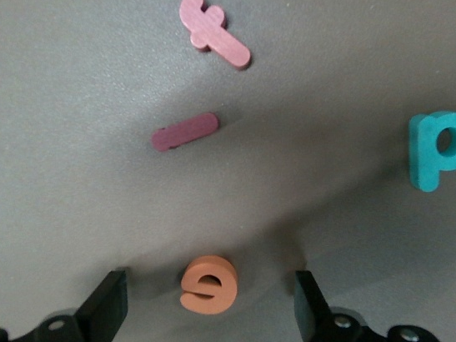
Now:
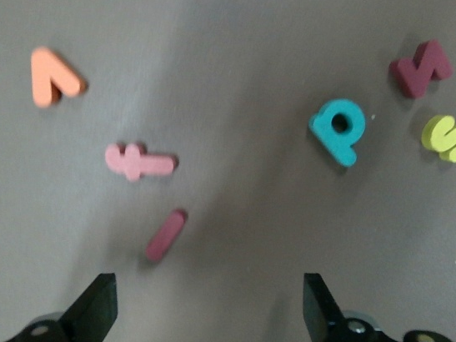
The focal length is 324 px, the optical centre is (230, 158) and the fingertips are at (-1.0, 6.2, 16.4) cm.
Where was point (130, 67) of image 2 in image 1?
out of view
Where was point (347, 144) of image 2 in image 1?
[437, 167]
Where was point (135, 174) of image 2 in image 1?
[200, 43]
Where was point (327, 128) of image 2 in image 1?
[430, 135]
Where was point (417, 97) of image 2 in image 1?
out of view
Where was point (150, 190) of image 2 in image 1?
[201, 73]
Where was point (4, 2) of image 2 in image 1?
out of view
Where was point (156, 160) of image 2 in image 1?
[233, 43]
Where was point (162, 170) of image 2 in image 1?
[231, 60]
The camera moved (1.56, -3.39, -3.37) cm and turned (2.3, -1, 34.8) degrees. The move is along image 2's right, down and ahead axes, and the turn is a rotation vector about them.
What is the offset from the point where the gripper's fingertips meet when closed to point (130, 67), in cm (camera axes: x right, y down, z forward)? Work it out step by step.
Match in image 1: out of view, so can't triangulate
Depth ≈ 15.8 cm
Right of the camera = (x - centre x) × depth / focal length = (130 - 230) × 15.8 / 324 = -4.9 cm
Down from the camera = (y - centre y) × depth / focal length = (67 - 158) × 15.8 / 324 = -4.4 cm
From the fingertips = (right, down, depth) - fingertips = (-4.9, -4.4, 15.8) - (-1.0, 6.2, 16.4) = (-3.9, -10.6, -0.6) cm
Between the fingers? no
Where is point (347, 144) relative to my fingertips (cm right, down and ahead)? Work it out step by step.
Match in image 1: (437, 167)
Lens distortion: small
Corrected for the turn = (437, 167) rotated by (-2.3, 1, -34.8) degrees = (415, 57)
Disparity in y = 57 - 144 = -87 px
Pixels from centre = 57 - 158 = -101 px
Depth = (focal length × move down - pixels from centre × move ahead) / disparity = (324 × (-3.39) - (-101) × (-3.37)) / (-87) = (-1098.36 - 340.37) / (-87) = -1438.73 / (-87) = 16.5 cm
Right of the camera = (x - centre x) × depth / focal length = (347 - 230) × 16.5 / 324 = 6.0 cm
Down from the camera = (y - centre y) × depth / focal length = (144 - 158) × 16.5 / 324 = -0.7 cm
From the fingertips = (right, down, depth) - fingertips = (6.0, -0.7, 16.5) - (-1.0, 6.2, 16.4) = (7.0, -6.9, 0.1) cm
Between the fingers? no
